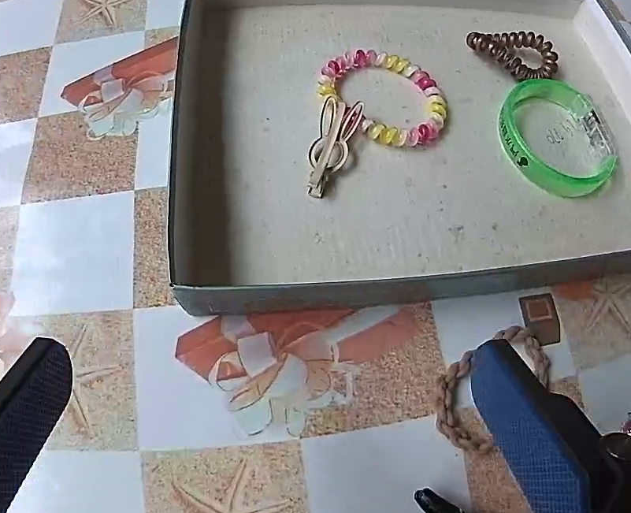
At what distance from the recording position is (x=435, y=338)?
0.210 metres

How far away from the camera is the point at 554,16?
0.308 m

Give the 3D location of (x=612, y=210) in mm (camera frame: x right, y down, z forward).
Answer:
(170, -22, 239)

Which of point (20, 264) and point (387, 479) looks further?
point (20, 264)

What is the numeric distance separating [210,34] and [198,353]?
19.4cm

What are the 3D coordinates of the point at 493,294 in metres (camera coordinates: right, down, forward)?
(0.084, 0.019, 0.219)

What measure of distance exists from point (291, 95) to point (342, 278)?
0.354 feet

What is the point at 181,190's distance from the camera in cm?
20.3

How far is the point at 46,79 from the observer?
26.0 cm

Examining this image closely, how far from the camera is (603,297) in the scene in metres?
0.222

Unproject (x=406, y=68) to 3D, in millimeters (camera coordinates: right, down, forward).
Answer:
(54, -105, 260)

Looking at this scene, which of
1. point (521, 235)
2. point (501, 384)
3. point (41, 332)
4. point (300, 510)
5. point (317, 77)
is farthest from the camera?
point (317, 77)

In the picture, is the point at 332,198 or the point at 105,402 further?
the point at 332,198

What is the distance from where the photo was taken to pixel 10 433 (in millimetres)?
75

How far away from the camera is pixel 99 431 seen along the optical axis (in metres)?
0.183

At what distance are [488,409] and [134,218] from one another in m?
0.184

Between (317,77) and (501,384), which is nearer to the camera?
(501,384)

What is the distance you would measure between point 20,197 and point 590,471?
0.267 metres

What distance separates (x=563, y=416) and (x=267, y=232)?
163 mm

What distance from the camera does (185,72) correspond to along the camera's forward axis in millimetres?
230

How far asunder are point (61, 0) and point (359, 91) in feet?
0.759

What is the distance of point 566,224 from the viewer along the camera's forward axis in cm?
23.3

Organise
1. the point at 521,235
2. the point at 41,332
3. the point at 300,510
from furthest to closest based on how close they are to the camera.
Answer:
the point at 521,235 → the point at 41,332 → the point at 300,510
